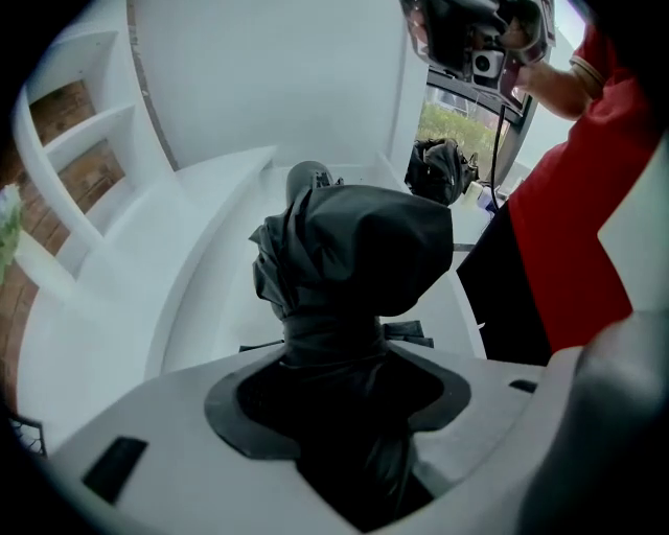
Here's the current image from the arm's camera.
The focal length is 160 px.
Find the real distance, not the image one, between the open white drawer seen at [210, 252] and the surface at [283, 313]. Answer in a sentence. From the open white drawer seen at [210, 252] to the surface at [283, 313] it is 17.7 cm.
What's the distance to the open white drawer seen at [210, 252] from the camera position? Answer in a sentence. Looking through the camera, the open white drawer seen at [210, 252] is about 18.9 cm away.
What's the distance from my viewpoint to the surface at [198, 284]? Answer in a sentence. The surface at [198, 284] appears at a camera distance of 16.5 cm.
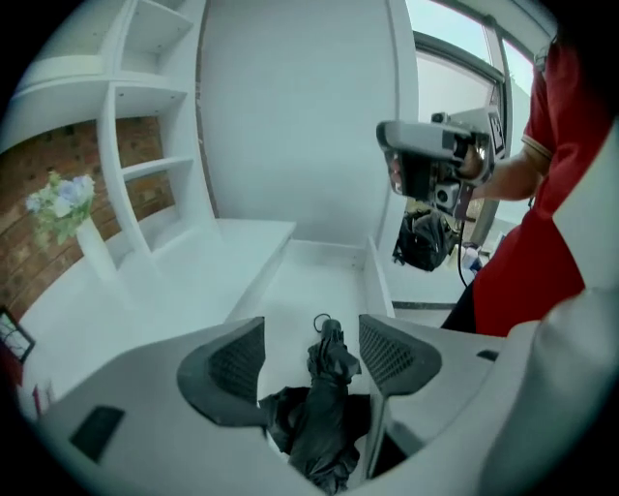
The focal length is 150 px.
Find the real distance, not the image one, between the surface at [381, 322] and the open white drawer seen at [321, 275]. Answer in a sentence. From the surface at [381, 322] to the open white drawer seen at [321, 275] it is 37.6 cm.
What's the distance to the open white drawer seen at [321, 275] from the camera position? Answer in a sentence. Looking through the camera, the open white drawer seen at [321, 275] is about 44.5 cm away.
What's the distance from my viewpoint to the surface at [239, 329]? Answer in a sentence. The surface at [239, 329] appears at a camera distance of 6.8 cm.
